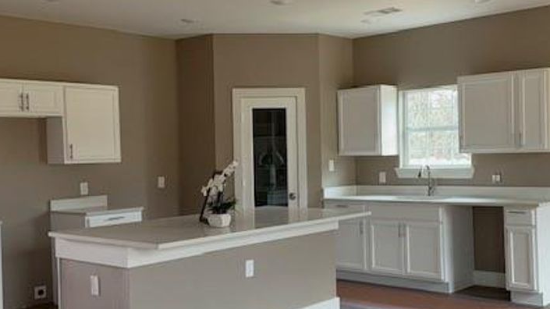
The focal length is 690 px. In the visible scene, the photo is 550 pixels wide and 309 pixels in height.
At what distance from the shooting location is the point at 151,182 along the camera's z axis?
7700 millimetres

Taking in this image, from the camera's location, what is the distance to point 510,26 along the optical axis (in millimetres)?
6653

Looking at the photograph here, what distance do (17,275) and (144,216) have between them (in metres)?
1.57

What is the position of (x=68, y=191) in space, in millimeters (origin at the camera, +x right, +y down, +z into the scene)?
(-2051, 369, 6915)

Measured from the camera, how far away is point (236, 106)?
24.9ft

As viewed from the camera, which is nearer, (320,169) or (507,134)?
(507,134)

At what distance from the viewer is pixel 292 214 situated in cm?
568

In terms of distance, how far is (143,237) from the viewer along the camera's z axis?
4370 mm

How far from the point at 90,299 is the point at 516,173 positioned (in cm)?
422

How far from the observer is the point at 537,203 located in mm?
5857

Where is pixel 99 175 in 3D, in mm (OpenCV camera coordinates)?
(-1808, 214, 7166)

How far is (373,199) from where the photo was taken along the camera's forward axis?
7.08m

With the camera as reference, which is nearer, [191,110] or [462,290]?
[462,290]

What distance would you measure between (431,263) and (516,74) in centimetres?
196

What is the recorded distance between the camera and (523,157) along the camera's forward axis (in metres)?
6.56

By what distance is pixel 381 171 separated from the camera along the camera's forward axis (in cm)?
782

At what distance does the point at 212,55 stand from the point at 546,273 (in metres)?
4.08

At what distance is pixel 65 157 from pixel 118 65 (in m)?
1.33

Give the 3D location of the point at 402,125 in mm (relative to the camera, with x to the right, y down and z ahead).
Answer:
(1435, -330, 7672)

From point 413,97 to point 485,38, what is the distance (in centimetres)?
110
